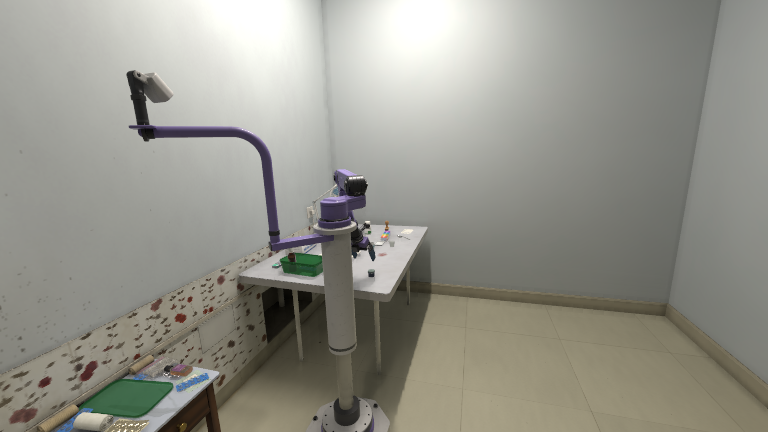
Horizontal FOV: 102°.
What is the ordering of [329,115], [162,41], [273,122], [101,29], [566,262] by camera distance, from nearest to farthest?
[101,29] → [162,41] → [273,122] → [566,262] → [329,115]

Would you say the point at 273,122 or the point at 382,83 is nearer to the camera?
the point at 273,122

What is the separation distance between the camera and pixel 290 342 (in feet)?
6.96

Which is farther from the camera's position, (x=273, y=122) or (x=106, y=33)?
(x=273, y=122)

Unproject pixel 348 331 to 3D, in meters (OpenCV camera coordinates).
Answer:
(-0.142, 0.463, 1.256)

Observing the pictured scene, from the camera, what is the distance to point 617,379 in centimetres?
170.2

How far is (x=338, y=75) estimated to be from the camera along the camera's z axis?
259.6 centimetres

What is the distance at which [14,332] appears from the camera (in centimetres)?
87.4

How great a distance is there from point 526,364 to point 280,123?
6.948 ft

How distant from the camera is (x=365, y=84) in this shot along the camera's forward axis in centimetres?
255.1

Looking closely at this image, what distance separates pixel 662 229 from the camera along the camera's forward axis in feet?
7.21

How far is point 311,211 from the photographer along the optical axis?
7.881 ft

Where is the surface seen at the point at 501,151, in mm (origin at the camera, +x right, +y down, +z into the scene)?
(892, -489, 2377)

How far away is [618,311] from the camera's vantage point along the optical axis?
93.51 inches

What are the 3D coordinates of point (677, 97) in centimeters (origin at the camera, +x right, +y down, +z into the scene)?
(189.5, -76.5, 202.2)

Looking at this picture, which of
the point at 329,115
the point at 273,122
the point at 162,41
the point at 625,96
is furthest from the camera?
the point at 329,115

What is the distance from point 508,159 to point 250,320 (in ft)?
6.82

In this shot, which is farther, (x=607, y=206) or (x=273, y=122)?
(x=607, y=206)

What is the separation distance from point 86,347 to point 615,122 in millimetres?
2992

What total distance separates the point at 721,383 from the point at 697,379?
100mm

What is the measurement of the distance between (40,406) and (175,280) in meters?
0.52

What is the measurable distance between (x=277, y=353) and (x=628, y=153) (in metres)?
2.71

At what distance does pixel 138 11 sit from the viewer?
1.17 meters
